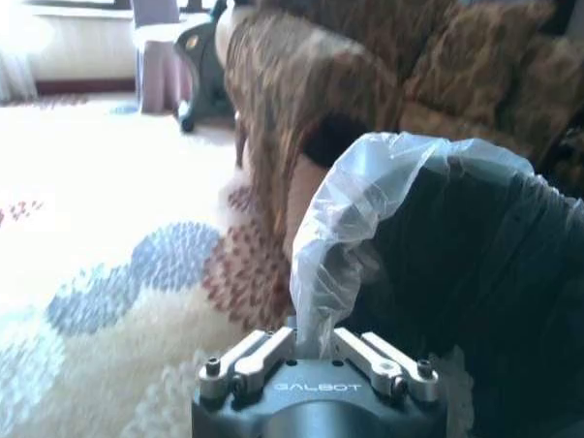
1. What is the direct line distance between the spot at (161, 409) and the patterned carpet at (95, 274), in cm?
50.8cm
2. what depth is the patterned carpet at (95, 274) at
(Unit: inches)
42.9in
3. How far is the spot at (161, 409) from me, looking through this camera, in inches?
31.4in
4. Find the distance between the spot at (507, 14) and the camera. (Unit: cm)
112.0cm
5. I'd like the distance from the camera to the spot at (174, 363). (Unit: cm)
89.6cm
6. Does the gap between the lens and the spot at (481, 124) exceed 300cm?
No
